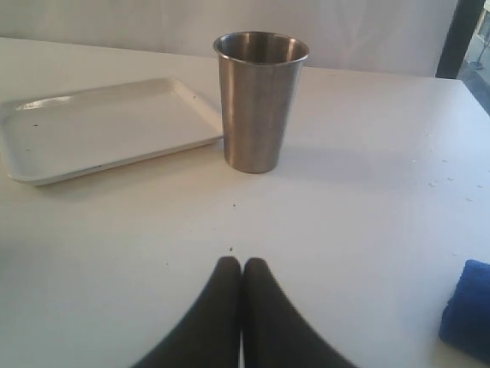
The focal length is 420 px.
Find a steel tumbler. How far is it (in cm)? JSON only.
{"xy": [257, 98], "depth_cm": 38.2}
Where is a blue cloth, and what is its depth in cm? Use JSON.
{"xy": [479, 313], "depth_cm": 27.0}
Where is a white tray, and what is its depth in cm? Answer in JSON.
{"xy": [101, 126], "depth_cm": 52.5}
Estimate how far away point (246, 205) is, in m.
0.41
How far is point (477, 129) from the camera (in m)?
0.57
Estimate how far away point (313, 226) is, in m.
0.39
